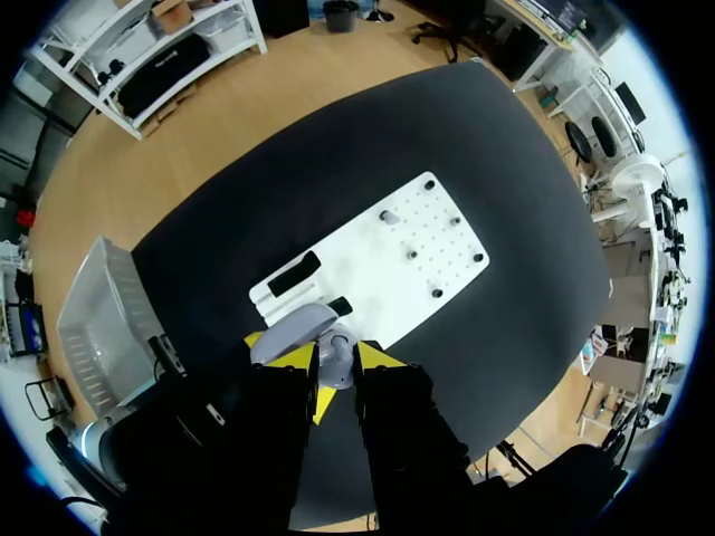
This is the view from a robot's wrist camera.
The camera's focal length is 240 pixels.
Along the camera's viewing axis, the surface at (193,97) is 45 in out.
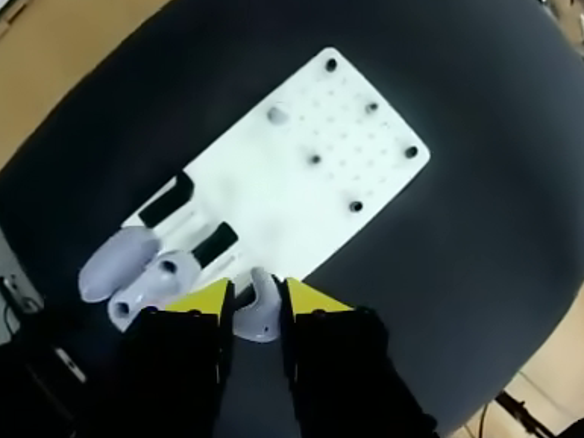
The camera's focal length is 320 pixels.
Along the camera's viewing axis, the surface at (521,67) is 12 in out.
